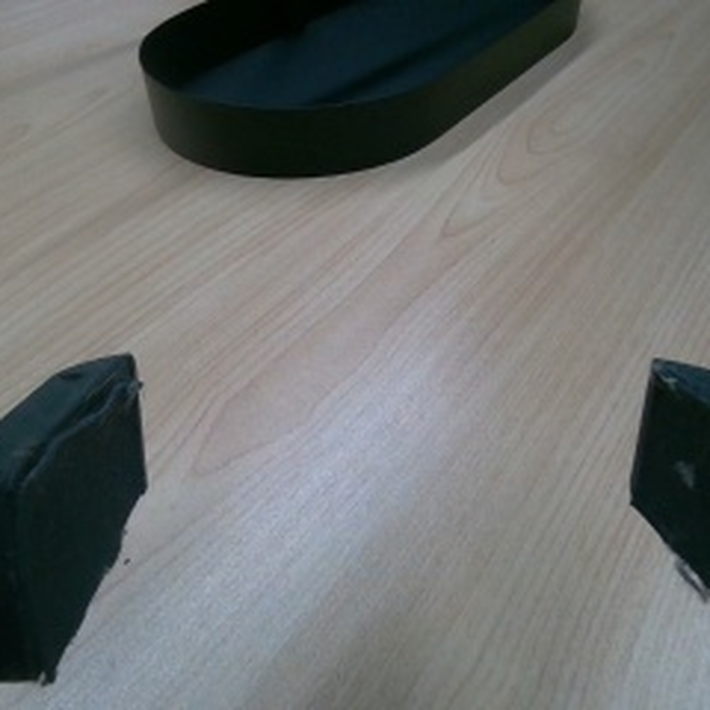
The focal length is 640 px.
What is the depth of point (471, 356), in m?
0.19
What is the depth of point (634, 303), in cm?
20.6
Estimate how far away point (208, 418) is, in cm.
17.9
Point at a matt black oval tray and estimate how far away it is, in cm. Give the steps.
Pixel: (300, 90)
Edges: (149, 88), (498, 88)
Span in pixels = 498 - 149 = 349 px
Real span ≈ 16.4 cm
Distance from the camera = focal length · real span / span in pixels = 640 · 16.4 / 349 = 30.1 cm
